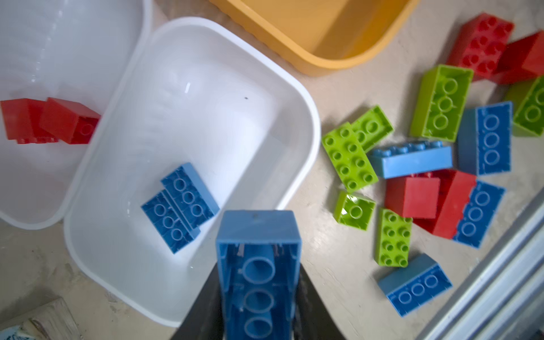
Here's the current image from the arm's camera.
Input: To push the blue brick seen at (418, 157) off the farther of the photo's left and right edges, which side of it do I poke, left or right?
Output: Right
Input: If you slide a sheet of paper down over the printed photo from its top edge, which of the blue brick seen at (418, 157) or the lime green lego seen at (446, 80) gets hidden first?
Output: The lime green lego
